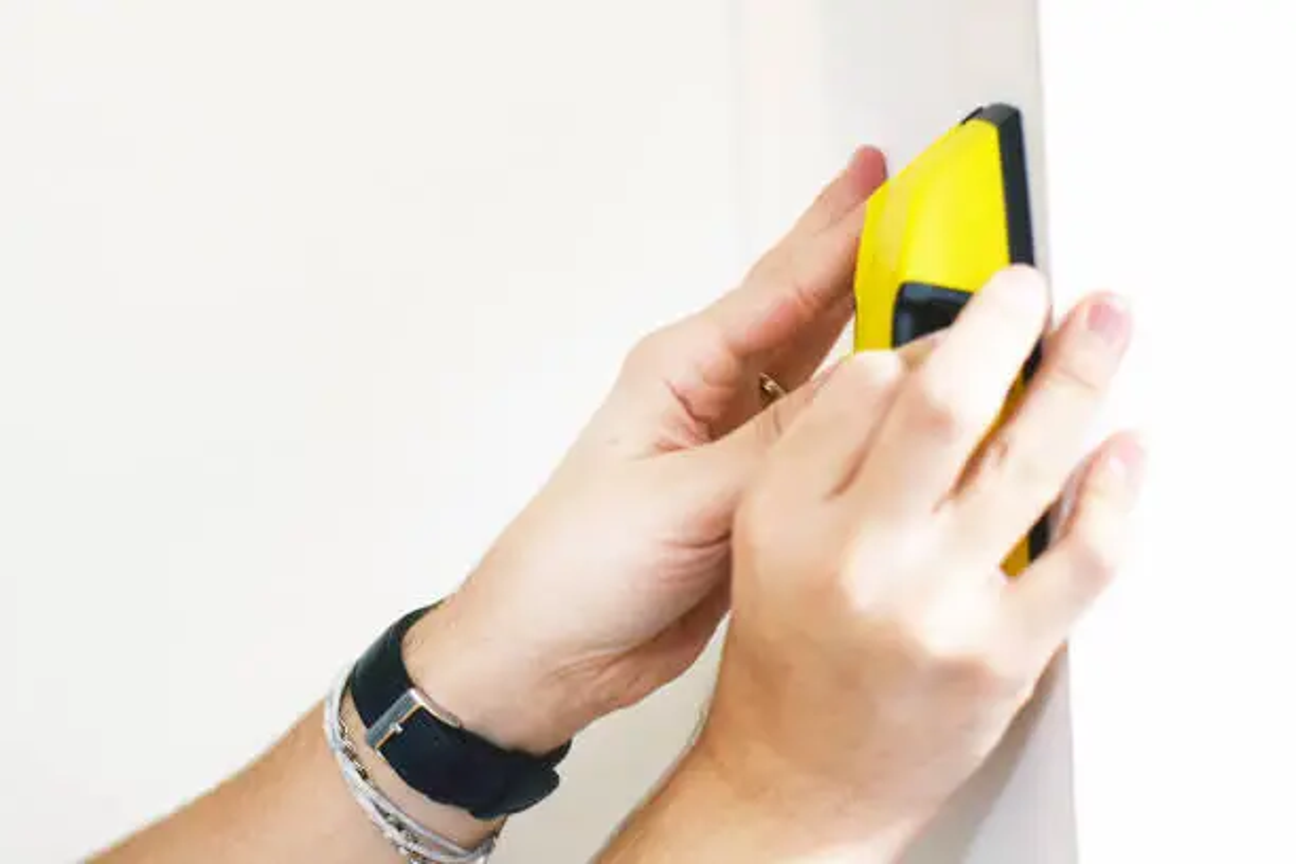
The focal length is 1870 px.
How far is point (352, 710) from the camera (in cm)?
60.6
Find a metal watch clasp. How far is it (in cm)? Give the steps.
Pixel: (403, 716)
Edge pixels: (365, 733), (439, 706)
Apparent size = √((439 - 365)² + (733 - 706)²) = 79 px
True size ≈ 2.5 cm
Distance = focal length · true size / apparent size = 1870 · 2.5 / 79 = 59.2 cm
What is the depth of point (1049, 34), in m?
0.438
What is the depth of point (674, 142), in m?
0.769
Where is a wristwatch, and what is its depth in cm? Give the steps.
Pixel: (441, 740)
Edge pixels: (354, 666), (528, 807)
Apparent size = √((528 - 354)² + (807 - 666)²) = 224 px
True size ≈ 7.0 cm
Distance = focal length · true size / apparent size = 1870 · 7.0 / 224 = 58.4 cm
